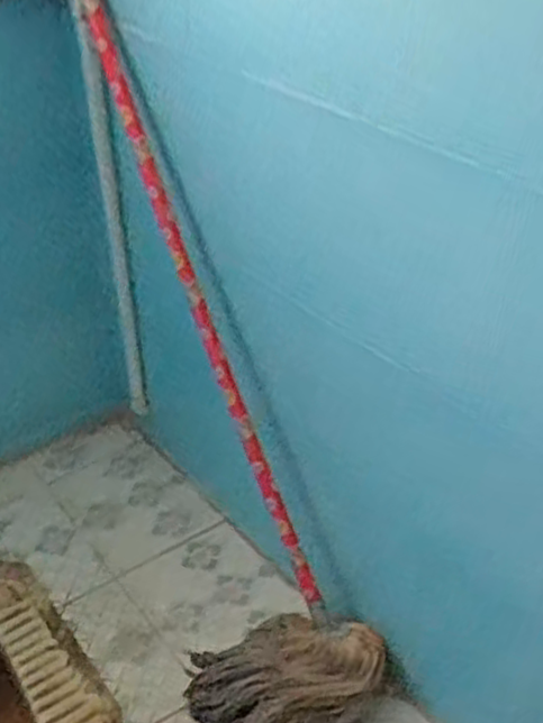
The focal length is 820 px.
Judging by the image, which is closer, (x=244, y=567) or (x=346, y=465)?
(x=346, y=465)

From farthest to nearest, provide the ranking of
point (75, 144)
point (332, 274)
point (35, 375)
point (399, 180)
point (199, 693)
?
point (35, 375) → point (75, 144) → point (199, 693) → point (332, 274) → point (399, 180)

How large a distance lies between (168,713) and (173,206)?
75.7 cm

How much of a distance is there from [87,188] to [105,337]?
27.6 centimetres

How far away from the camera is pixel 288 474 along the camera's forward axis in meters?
1.24

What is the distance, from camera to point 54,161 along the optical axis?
1.42 metres

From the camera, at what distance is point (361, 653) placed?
1164 millimetres

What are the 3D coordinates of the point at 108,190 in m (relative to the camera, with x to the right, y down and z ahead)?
(-0.261, -0.267, 1.352)

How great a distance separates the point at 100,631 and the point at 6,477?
0.40 meters

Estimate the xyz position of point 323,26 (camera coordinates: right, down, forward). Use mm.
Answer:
(48, -327, 893)

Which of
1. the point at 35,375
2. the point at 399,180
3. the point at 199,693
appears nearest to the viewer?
the point at 399,180

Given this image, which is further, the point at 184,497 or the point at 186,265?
the point at 184,497

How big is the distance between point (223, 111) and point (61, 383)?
69.8 centimetres

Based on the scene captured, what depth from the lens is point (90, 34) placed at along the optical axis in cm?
122.7

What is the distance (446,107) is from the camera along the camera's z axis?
2.472ft

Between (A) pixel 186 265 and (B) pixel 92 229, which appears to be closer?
(A) pixel 186 265

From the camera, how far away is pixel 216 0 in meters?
1.10

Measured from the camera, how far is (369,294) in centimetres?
104.7

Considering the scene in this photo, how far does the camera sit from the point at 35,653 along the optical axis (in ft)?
4.31

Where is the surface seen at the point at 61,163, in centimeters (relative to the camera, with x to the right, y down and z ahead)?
(-35.1, -32.3, 141.5)

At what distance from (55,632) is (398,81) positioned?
101.0cm

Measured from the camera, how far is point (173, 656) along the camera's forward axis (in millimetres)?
1282

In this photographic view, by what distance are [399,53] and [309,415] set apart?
1.821 ft
